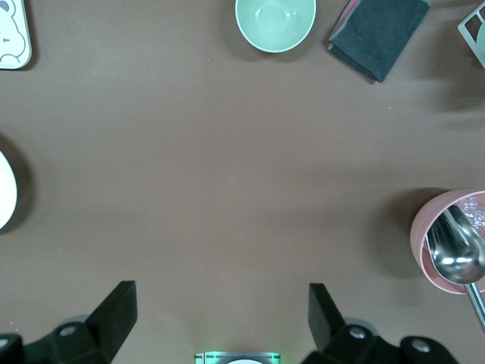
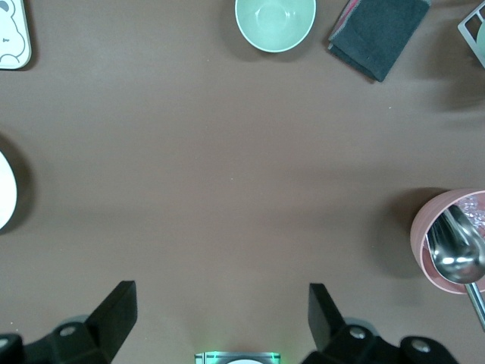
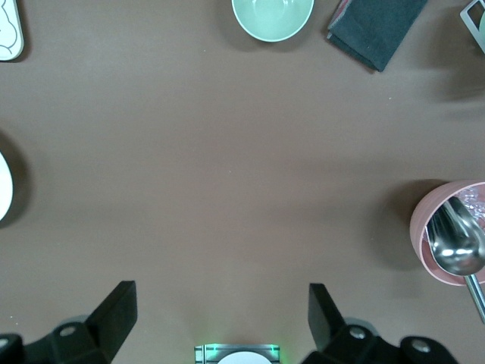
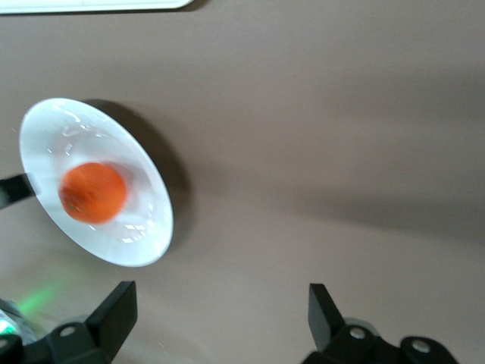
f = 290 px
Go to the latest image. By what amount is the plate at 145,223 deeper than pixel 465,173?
roughly 142 millimetres
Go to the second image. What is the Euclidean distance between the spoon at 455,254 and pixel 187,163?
roughly 518 millimetres
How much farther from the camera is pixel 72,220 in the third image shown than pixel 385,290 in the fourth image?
275 millimetres
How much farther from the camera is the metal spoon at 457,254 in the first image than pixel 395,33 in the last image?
329 millimetres
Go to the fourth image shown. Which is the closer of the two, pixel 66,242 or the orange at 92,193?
the orange at 92,193
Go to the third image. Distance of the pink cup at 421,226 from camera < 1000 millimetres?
yes
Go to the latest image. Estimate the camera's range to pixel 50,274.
roughly 546 millimetres
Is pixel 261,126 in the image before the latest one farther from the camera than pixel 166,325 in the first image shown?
no
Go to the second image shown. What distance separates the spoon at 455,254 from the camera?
roughly 529 millimetres
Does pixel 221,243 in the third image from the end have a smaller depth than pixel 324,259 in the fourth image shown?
no
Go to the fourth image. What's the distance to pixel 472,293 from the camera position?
roughly 260 millimetres
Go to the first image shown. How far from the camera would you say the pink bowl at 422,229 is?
roughly 511 millimetres
